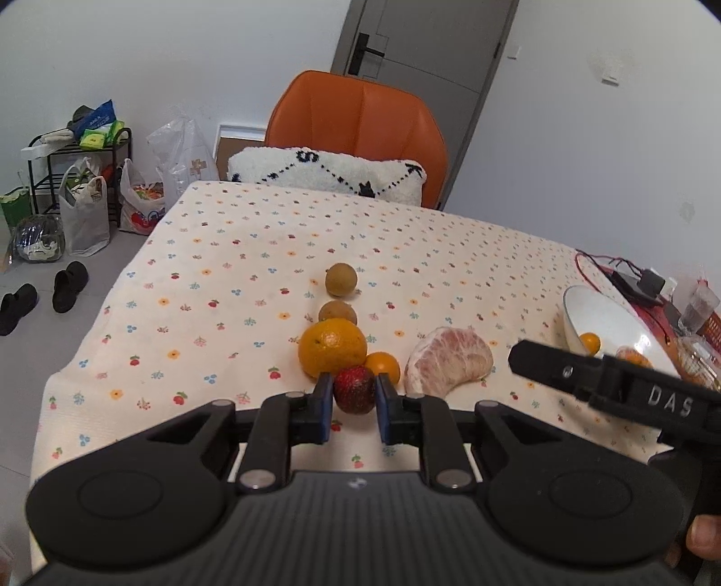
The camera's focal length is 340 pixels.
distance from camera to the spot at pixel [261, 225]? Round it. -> About 33 cm
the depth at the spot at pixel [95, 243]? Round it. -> About 124 cm
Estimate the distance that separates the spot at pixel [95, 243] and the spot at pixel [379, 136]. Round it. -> About 139 cm
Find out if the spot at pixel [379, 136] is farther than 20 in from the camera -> Yes
